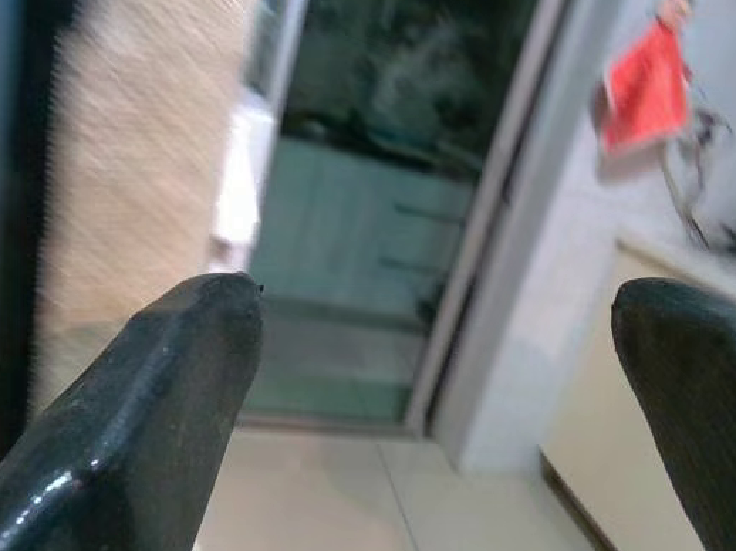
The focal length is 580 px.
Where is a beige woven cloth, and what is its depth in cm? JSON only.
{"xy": [155, 47], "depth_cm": 12.0}
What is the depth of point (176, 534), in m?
0.071
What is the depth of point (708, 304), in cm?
8.0
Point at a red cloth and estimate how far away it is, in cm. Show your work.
Position in the image: (644, 83)
Endpoints: (605, 86), (685, 88)
Size in the image = √((685 − 605)² + (88 − 86)²) = 80 px
Physical size ≈ 15.0 cm
Depth = focal length × physical size ÷ size in the image = 580 × 15.0 ÷ 80 = 108.8 cm
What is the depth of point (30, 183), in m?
0.109
